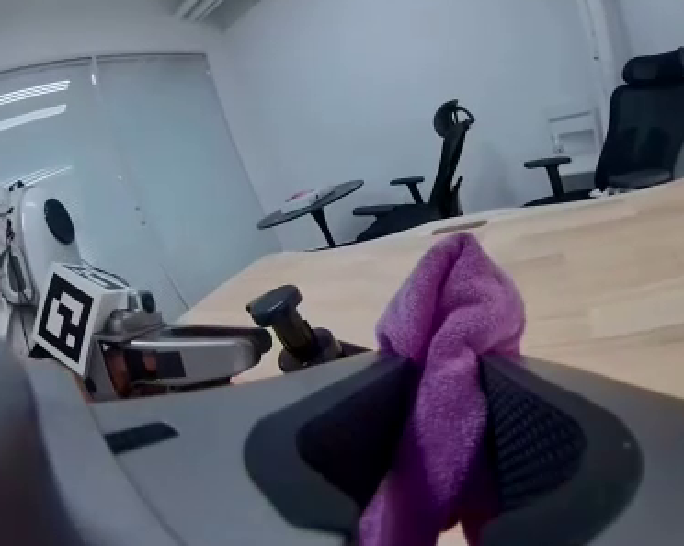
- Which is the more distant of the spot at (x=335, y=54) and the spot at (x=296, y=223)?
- The spot at (x=296, y=223).
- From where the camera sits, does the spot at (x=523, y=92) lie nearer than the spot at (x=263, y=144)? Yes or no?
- Yes.
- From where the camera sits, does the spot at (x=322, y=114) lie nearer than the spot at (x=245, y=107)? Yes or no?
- Yes.
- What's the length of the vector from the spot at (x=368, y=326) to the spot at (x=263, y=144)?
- 8.6 ft.
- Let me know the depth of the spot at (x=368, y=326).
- 1.2 ft.
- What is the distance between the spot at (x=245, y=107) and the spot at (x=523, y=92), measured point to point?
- 8.0 ft.
